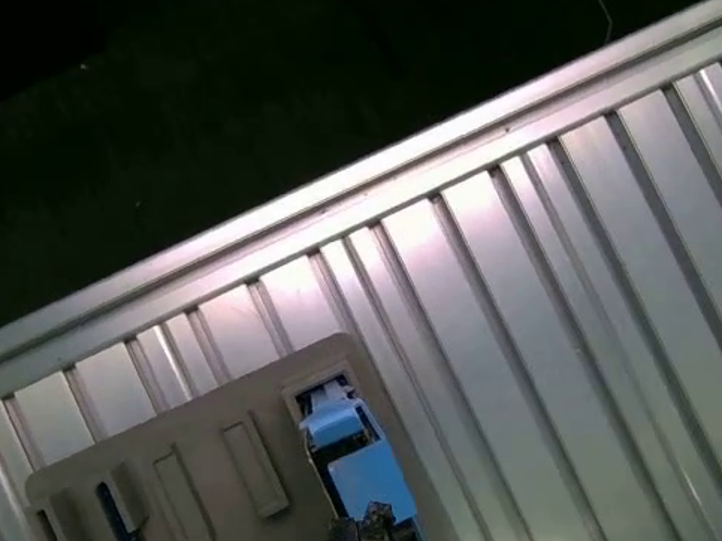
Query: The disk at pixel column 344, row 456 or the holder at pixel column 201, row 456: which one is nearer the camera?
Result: The disk.
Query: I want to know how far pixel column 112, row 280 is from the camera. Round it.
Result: About 34 cm.
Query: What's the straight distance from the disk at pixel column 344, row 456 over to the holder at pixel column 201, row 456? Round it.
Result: About 17 cm.
